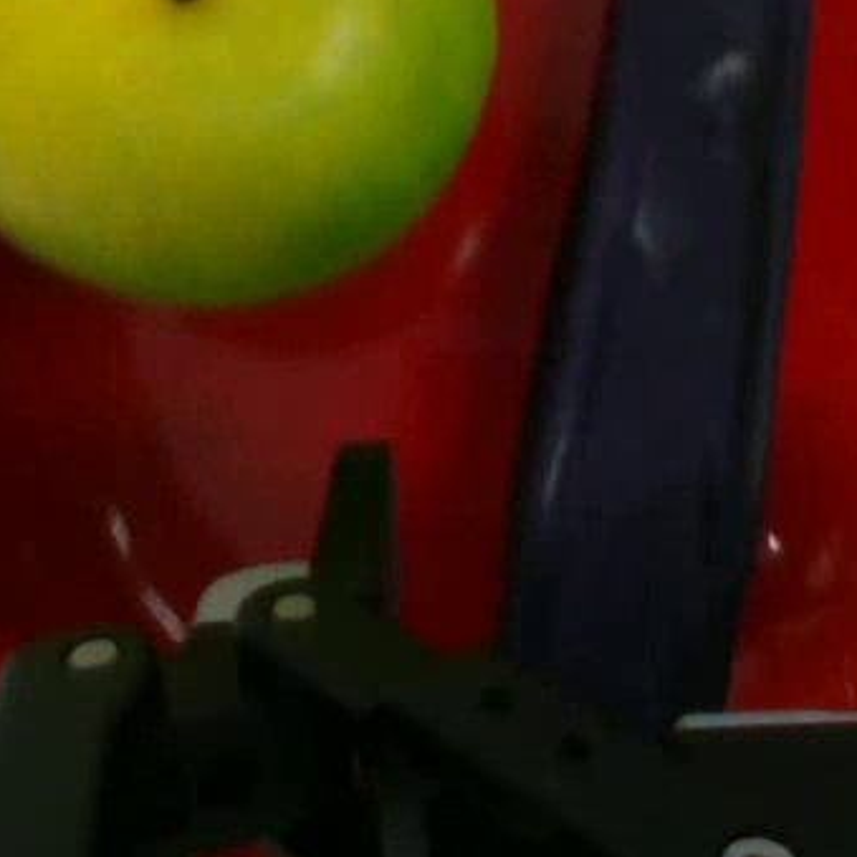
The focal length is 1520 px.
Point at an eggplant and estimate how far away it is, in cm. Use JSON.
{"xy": [671, 327], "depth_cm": 19.8}
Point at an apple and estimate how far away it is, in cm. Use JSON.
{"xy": [203, 6], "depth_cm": 19.6}
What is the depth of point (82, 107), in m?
0.196
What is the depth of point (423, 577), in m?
0.230
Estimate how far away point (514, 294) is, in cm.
23.8
